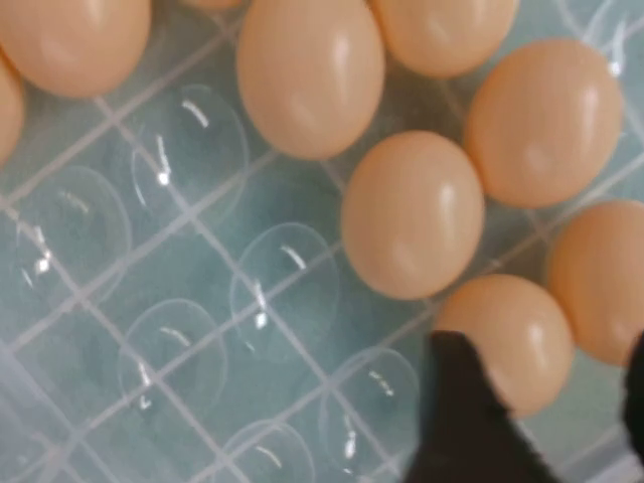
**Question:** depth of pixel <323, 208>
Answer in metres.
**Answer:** 0.209

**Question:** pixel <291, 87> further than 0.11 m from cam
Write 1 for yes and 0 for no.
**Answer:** 1

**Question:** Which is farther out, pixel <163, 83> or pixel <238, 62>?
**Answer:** pixel <163, 83>

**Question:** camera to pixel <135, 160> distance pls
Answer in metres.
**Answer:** 0.206

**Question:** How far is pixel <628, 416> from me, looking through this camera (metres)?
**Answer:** 0.120

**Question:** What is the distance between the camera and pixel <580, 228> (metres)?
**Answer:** 0.186

